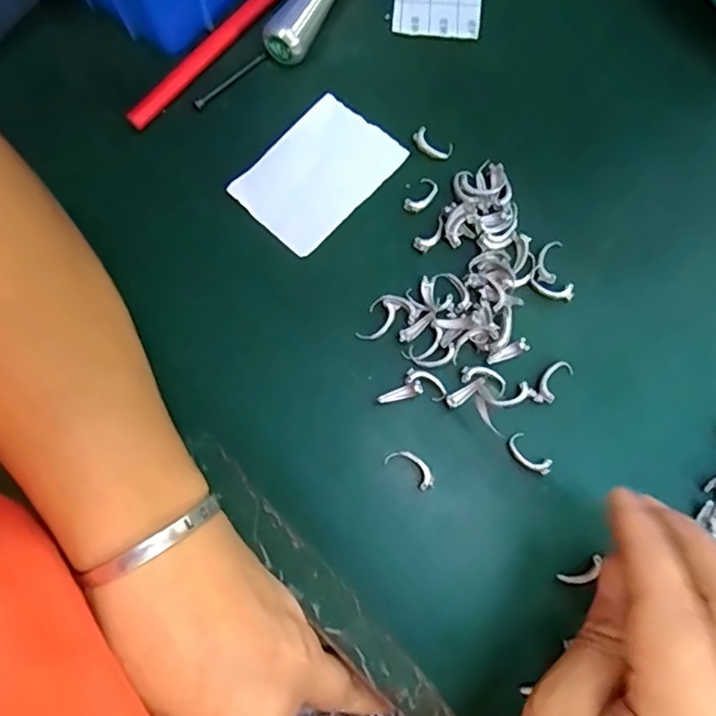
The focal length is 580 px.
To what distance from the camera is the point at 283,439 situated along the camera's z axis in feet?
0.848

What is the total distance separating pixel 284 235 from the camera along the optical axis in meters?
0.279

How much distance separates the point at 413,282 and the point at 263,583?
14.7cm

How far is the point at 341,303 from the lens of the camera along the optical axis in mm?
272

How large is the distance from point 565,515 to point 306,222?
0.590ft

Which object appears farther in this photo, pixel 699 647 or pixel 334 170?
pixel 334 170

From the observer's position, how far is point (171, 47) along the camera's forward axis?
11.57 inches

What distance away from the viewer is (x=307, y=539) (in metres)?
0.249

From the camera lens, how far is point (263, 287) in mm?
281

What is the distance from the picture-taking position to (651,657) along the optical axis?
163mm

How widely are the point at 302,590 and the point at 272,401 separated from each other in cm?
8.3

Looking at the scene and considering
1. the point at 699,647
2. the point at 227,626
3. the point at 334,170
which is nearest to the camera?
the point at 699,647

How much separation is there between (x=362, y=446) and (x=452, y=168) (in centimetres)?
14.4

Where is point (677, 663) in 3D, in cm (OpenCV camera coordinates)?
(8.8, 8.4, 15.8)

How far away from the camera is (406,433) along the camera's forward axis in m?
0.258

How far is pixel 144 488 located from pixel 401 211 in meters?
0.172

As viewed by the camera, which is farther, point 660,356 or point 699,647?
point 660,356

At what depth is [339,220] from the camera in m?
0.282

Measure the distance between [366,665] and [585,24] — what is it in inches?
13.09

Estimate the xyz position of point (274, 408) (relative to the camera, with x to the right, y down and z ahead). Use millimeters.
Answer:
(-38, 23, 263)

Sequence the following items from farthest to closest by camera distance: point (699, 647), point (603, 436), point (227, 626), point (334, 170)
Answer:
point (334, 170) → point (603, 436) → point (227, 626) → point (699, 647)

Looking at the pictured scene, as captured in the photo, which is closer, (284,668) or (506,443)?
(284,668)

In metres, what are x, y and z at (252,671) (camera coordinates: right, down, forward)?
(-0.038, 0.112, 0.205)
